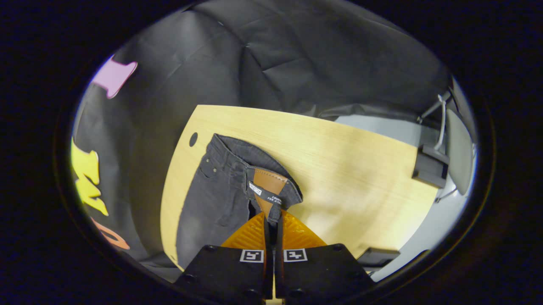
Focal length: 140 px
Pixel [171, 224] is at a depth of 39cm.
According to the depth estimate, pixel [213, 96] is 50cm from the camera.
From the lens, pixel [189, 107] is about 46cm away.
